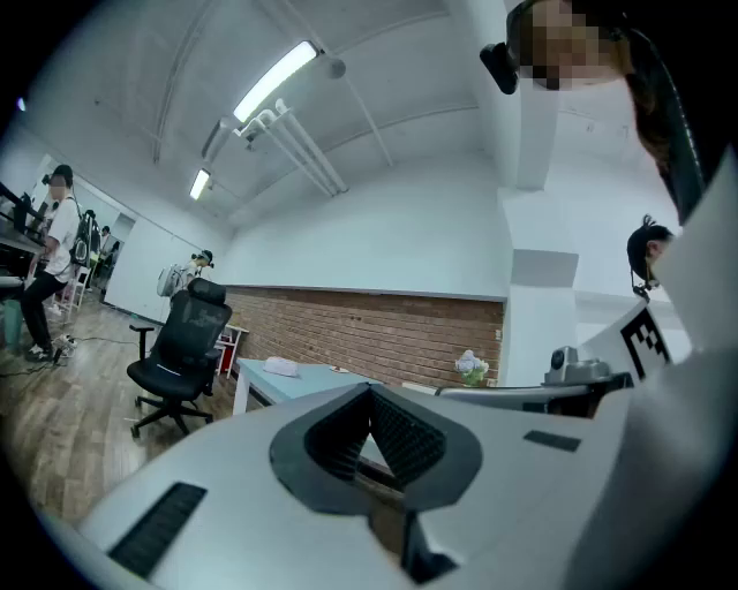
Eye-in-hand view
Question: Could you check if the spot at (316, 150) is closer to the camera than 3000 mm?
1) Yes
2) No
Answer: 1

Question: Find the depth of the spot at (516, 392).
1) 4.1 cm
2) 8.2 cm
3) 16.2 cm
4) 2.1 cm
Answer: 2

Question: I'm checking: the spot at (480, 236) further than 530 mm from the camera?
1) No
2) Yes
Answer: 2

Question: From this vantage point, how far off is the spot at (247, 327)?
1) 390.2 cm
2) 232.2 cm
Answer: 2

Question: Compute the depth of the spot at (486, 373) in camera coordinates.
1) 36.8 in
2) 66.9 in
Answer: 1

